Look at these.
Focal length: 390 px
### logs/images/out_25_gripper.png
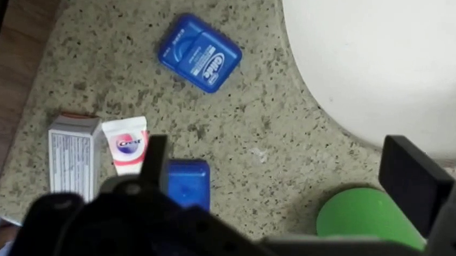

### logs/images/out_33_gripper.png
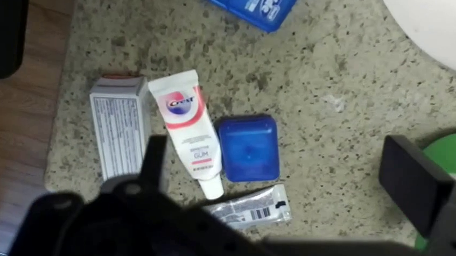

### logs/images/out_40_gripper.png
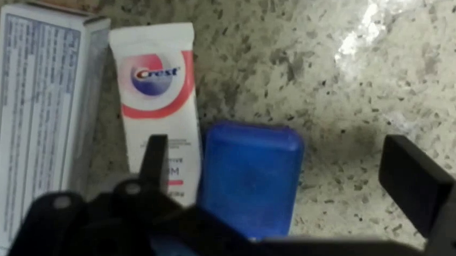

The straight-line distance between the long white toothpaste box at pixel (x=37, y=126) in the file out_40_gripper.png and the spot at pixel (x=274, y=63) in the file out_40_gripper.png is one hundred millimetres.
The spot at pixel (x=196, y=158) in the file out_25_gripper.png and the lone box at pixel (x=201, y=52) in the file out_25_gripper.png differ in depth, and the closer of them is the lone box at pixel (x=201, y=52) in the file out_25_gripper.png.
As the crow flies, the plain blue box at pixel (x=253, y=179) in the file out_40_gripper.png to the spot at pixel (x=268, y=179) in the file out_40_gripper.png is seven millimetres.
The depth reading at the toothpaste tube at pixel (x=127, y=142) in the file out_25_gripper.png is three hundred twenty-one millimetres.
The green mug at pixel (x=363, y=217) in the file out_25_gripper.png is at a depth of three hundred thirteen millimetres.
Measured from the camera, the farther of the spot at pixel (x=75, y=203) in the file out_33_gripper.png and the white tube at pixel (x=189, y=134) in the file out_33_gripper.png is the white tube at pixel (x=189, y=134) in the file out_33_gripper.png.
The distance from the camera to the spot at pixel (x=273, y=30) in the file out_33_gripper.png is two hundred forty-two millimetres.
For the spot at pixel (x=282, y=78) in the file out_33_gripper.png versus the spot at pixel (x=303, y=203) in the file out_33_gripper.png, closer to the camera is the spot at pixel (x=282, y=78) in the file out_33_gripper.png.
